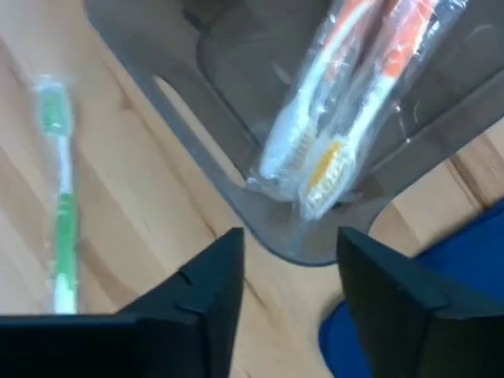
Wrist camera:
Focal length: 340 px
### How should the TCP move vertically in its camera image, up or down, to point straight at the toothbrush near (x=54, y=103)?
In the gripper's camera frame, the direction toward the toothbrush near (x=54, y=103) is up.

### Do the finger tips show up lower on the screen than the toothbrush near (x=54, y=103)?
Yes.

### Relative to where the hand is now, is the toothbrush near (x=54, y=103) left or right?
With the gripper as reference, the toothbrush near (x=54, y=103) sits to the left.

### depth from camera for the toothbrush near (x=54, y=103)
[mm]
Along the camera's viewing axis, the toothbrush near (x=54, y=103) is 203 millimeters out.

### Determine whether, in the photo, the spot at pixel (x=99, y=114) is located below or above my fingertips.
In the photo, the spot at pixel (x=99, y=114) is above the fingertips.

